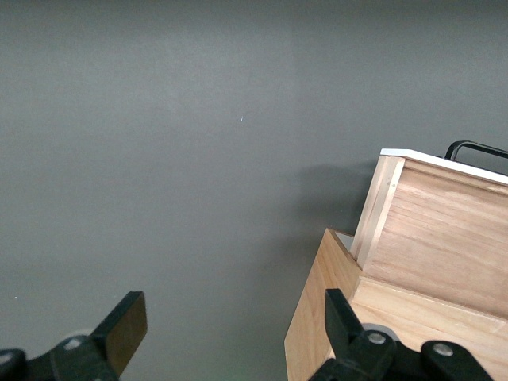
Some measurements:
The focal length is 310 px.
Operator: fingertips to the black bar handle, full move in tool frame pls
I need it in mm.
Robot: Right 274 millimetres, up 104 millimetres, forward 249 millimetres
